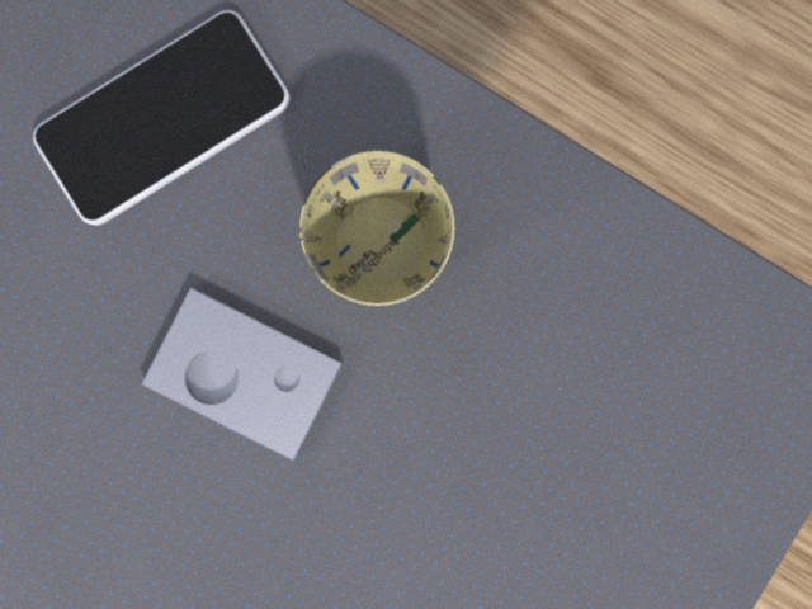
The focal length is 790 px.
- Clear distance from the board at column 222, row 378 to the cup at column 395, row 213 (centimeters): 4.3
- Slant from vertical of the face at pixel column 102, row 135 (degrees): 90
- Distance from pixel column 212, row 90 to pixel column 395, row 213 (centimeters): 13.5
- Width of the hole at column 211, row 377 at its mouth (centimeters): 3.3
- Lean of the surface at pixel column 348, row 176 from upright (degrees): 10
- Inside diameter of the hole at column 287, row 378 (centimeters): 1.6
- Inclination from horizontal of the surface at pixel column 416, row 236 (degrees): 1
